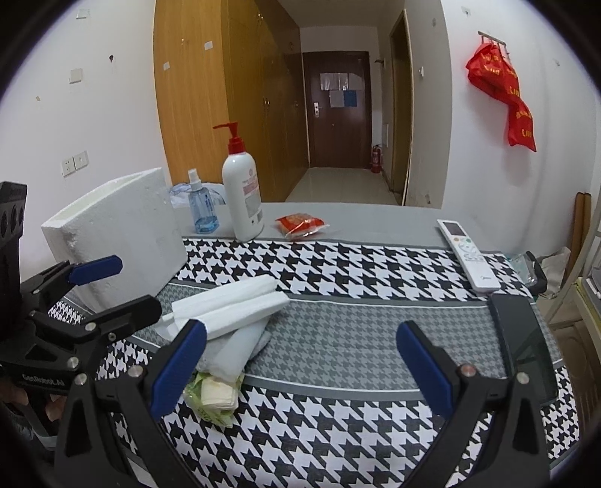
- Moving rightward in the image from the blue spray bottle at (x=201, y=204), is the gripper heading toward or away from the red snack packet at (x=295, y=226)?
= toward
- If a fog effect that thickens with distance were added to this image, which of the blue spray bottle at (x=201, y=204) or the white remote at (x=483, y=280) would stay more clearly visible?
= the white remote
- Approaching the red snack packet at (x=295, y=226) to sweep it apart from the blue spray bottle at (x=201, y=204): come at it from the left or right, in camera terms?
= left
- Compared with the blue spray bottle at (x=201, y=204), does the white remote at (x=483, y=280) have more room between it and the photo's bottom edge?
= no
